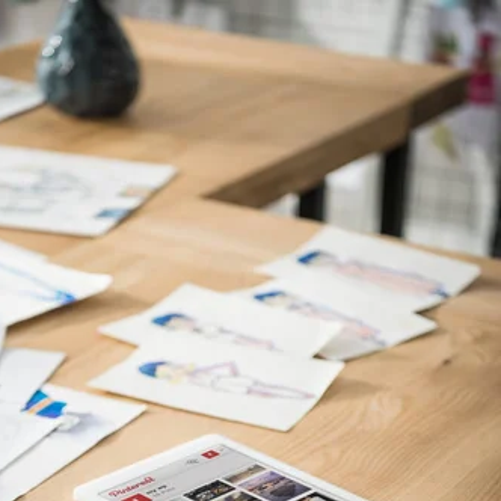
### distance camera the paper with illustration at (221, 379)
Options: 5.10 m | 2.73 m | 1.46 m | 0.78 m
1.46 m

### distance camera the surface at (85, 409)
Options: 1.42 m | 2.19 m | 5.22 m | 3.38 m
1.42 m

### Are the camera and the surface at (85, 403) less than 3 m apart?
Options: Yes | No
Yes

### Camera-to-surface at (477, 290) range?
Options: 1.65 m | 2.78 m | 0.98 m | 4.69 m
1.65 m

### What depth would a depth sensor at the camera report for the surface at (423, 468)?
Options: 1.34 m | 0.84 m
1.34 m

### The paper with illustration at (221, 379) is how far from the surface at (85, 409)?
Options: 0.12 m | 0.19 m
0.12 m

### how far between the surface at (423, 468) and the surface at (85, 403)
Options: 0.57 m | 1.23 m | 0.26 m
0.26 m

